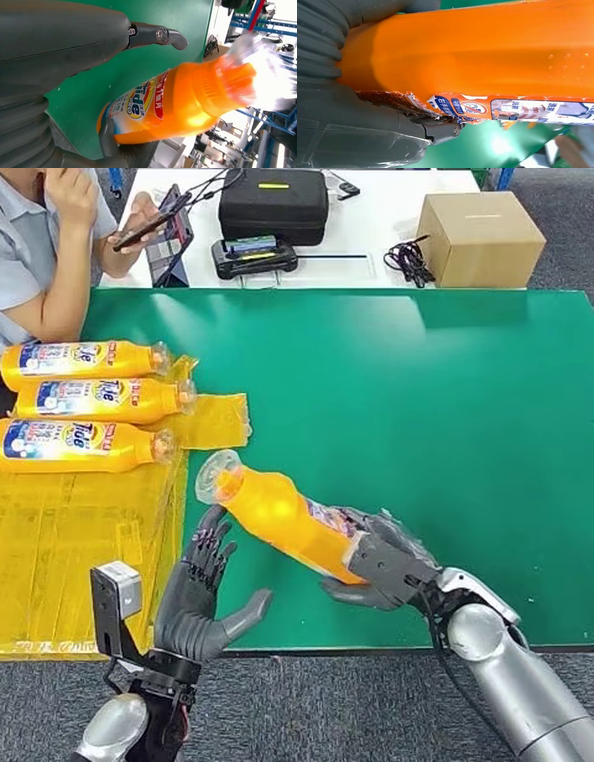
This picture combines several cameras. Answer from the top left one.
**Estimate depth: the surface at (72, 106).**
Roughly 304 mm

